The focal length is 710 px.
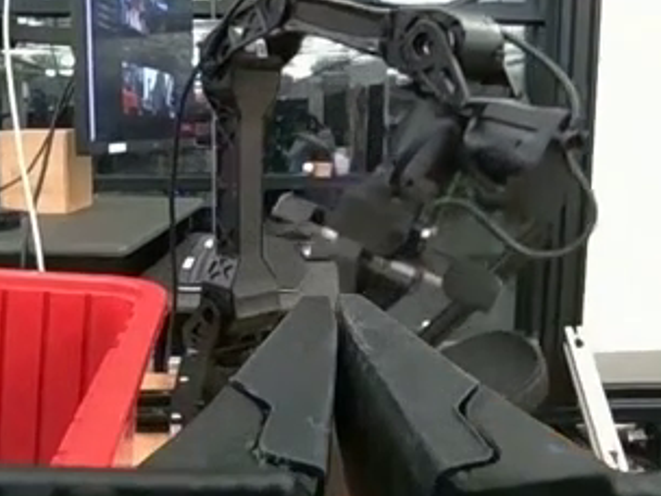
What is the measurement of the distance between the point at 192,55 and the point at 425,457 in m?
1.424

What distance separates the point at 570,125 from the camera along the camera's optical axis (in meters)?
0.512

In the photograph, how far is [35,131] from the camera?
1248 millimetres

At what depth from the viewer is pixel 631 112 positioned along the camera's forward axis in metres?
0.811

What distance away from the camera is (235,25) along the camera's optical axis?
672mm

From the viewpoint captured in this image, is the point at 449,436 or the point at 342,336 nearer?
the point at 449,436

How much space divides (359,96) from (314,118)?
251 mm

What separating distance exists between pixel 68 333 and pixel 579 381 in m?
0.524

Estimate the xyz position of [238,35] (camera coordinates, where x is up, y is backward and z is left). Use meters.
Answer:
(0.206, -0.668, 0.090)

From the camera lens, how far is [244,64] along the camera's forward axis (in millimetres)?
684

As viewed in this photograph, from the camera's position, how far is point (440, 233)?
54.2 cm

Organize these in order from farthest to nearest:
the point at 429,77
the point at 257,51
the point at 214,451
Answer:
1. the point at 257,51
2. the point at 429,77
3. the point at 214,451

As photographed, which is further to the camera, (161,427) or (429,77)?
(161,427)

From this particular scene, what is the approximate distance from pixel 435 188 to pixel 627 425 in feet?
1.529

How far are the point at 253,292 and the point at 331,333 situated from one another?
64.2cm

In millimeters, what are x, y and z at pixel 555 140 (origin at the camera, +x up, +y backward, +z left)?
(75, -501, -155)

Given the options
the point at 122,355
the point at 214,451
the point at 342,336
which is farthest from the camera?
the point at 122,355

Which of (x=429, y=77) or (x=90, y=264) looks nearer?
(x=429, y=77)

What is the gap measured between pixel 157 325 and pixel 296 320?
0.385m

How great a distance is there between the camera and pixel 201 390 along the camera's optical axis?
0.757 meters

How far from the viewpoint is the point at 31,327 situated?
0.526 metres

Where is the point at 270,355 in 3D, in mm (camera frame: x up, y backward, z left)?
(-12, -81, 7)

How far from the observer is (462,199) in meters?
0.535
